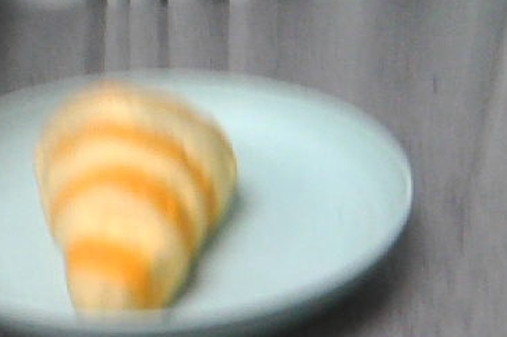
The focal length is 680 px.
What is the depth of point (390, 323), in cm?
23.4
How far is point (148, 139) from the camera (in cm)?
25.6
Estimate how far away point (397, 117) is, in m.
0.39
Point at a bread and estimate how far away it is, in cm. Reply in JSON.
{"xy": [137, 171], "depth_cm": 24.5}
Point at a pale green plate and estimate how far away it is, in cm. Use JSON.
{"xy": [322, 204], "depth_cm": 29.5}
